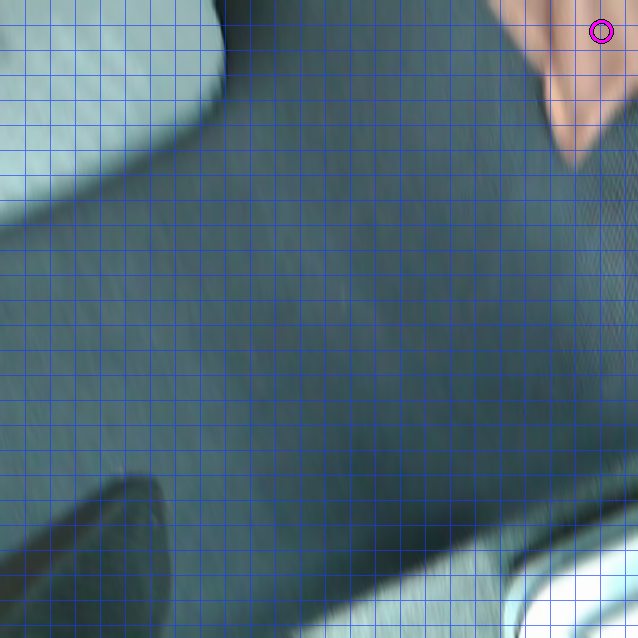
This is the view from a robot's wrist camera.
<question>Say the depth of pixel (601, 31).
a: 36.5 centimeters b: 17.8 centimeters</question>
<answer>a: 36.5 centimeters</answer>
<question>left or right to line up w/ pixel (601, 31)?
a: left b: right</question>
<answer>b: right</answer>
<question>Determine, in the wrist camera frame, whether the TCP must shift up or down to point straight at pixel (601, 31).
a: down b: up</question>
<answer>b: up</answer>
